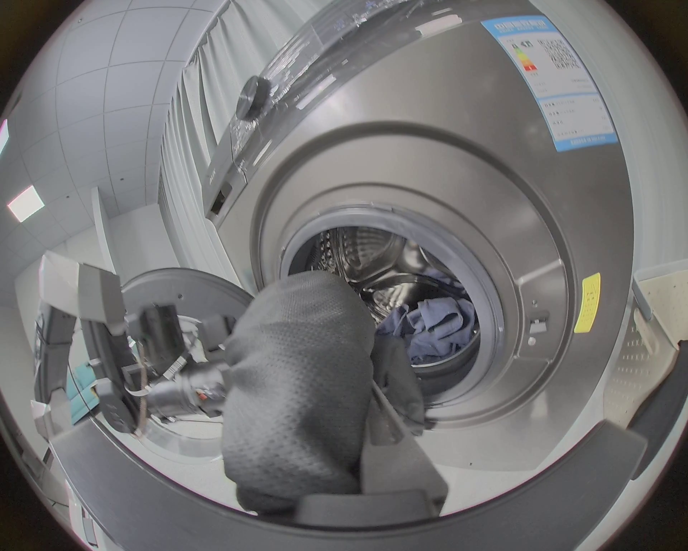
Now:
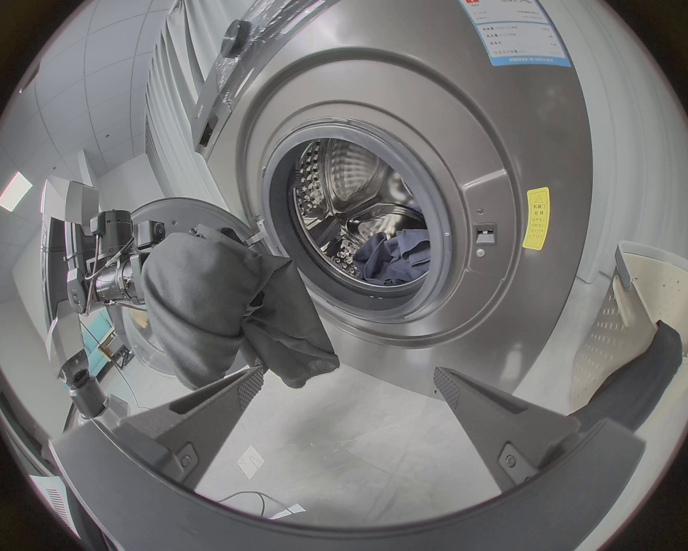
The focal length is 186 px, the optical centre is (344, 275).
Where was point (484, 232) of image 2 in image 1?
[536, 322]
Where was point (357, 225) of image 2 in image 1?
[371, 294]
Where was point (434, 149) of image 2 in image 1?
[489, 241]
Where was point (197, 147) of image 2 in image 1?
[208, 214]
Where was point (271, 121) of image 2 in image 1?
[292, 198]
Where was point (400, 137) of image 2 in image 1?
[450, 228]
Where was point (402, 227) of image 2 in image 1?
[420, 295]
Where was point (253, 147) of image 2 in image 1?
[270, 224]
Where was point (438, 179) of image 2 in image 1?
[492, 274]
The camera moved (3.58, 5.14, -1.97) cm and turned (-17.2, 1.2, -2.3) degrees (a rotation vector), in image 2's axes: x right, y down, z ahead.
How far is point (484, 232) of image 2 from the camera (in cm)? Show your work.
In image 1: (536, 322)
Lens distortion: too large to triangulate
Estimated depth ≈ 14.8 cm
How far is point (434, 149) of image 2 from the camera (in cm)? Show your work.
In image 1: (489, 241)
Lens distortion: too large to triangulate
Estimated depth ≈ 13.4 cm
